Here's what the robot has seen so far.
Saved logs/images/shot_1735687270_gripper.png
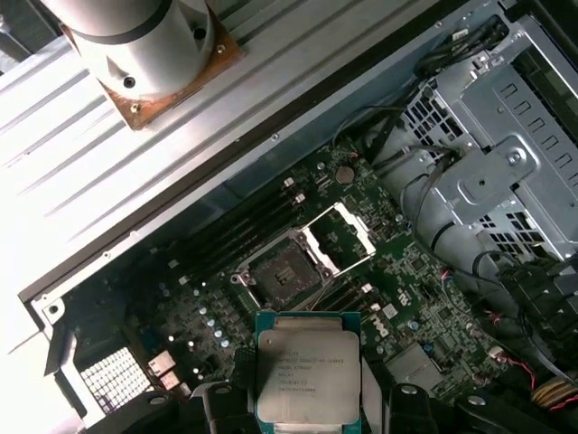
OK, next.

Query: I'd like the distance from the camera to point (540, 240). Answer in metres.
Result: 0.311 m.
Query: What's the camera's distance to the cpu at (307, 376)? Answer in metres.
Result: 0.148 m.
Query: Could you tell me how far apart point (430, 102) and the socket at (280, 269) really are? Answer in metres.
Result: 0.220 m.
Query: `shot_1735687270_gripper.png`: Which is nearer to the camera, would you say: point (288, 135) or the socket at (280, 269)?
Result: Point (288, 135).
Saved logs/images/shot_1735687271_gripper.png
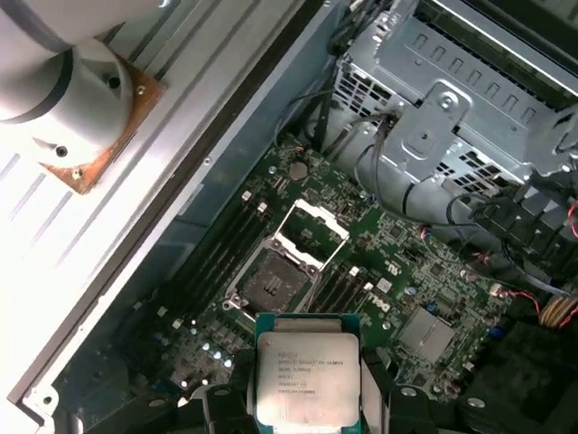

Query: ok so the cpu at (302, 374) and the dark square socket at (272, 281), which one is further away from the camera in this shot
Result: The dark square socket.
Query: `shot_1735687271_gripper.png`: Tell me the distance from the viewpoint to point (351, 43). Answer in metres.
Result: 0.319 m.
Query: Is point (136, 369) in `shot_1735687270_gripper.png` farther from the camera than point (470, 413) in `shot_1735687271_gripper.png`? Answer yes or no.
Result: Yes.
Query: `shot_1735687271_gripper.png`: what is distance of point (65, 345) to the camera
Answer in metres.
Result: 0.233 m.
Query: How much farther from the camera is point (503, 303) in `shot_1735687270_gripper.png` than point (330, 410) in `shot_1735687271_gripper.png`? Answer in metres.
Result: 0.226 m.
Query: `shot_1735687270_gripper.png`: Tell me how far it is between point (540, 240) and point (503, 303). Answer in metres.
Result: 0.092 m.
